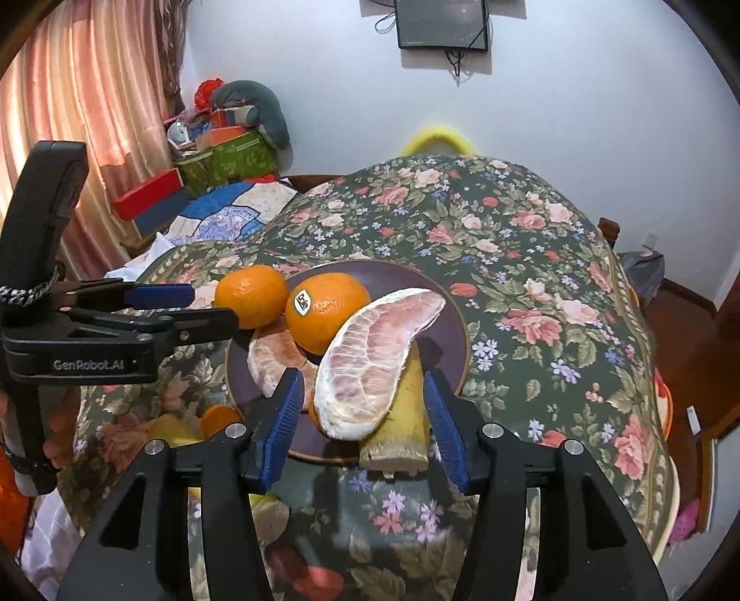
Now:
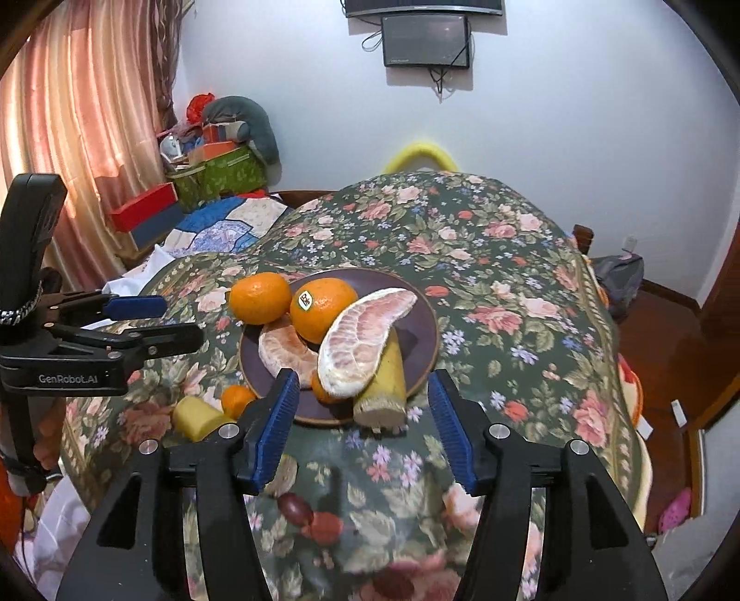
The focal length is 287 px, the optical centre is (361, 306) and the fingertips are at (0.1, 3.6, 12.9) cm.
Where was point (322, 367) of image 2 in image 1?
[320, 396]
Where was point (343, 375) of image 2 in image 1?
[346, 412]
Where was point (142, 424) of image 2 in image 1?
[121, 440]
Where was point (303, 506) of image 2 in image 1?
[295, 558]
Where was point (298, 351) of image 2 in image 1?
[294, 364]
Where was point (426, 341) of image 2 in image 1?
[452, 354]
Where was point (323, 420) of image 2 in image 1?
[322, 456]
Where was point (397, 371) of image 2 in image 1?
[418, 399]
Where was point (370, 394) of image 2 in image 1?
[382, 436]
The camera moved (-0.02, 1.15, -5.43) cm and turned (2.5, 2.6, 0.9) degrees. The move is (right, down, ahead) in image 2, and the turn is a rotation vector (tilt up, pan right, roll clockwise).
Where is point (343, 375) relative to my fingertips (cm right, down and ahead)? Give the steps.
In image 1: (346, 412)
Lens distortion: small
Corrected for the turn = (346, 412) rotated by (-2.5, -2.6, -0.9) degrees = (334, 427)
Shift in y = 427 - 375 = 52 px
Pixels from centre = 427 - 306 = 121 px
Depth = (focal length · move down - pixels from centre · move ahead) / shift = (287 · 1.15 - 121 · (-5.43)) / 52 = (330.05 - (-657.03)) / 52 = 987.08 / 52 = 19.0 cm
Right of the camera ≈ -1.3 cm
Down from the camera ≈ 4.7 cm
Offset = (right, down, depth) - fingertips = (-1.3, 4.7, 19.0) - (0.1, 3.6, 12.9) = (-1.4, 1.1, 6.1) cm
Would closing now pinch that exact spot? no
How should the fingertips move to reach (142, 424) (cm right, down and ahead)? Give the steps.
In image 1: (121, 440)
Lens distortion: too large to triangulate
Depth ≈ 19.8 cm
Right of the camera ≈ -21.1 cm
Down from the camera ≈ 11.3 cm
Offset = (right, down, depth) - fingertips = (-21.1, 11.3, 19.8) - (0.1, 3.6, 12.9) = (-21.2, 7.7, 6.9) cm
Would closing now pinch that exact spot? no
